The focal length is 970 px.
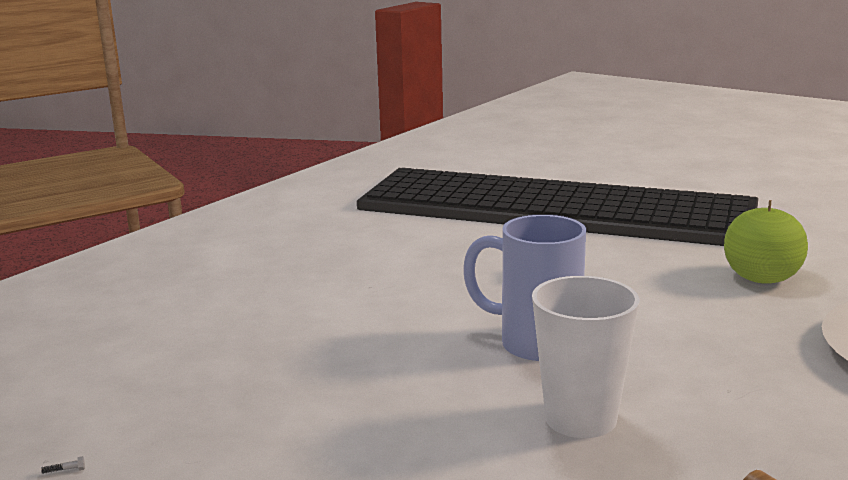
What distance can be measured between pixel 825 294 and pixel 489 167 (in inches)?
19.64

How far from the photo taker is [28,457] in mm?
665

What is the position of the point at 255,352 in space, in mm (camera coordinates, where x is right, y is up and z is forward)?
(-139, -93, 800)

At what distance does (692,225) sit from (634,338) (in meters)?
0.241

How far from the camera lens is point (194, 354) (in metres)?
0.799

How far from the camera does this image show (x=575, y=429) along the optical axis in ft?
2.185

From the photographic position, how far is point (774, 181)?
1.178 m

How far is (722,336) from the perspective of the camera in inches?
31.63

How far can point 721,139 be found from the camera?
135.8 centimetres

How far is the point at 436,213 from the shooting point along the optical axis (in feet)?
3.564

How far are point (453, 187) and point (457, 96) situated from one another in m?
2.834

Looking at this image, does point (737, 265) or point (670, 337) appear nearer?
point (670, 337)

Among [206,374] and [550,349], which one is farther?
[206,374]

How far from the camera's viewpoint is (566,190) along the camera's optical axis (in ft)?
3.657

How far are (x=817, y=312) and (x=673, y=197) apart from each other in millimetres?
272

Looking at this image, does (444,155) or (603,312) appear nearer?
(603,312)

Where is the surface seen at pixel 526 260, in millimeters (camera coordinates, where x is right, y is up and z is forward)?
(79, -16, 746)
